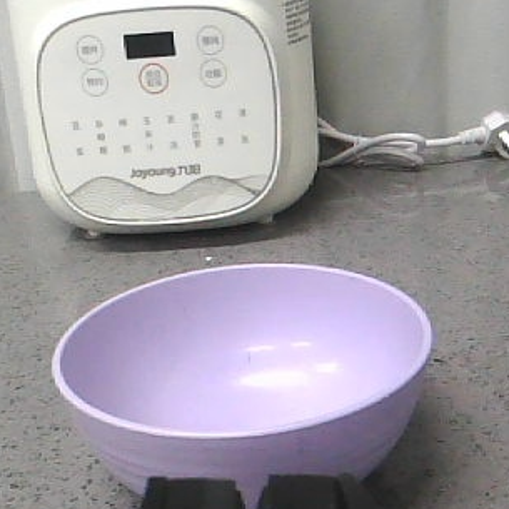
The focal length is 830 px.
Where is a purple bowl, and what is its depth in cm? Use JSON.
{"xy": [244, 376], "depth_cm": 34.0}
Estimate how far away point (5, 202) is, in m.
0.699
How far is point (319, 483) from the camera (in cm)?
10.8
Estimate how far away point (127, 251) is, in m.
0.557
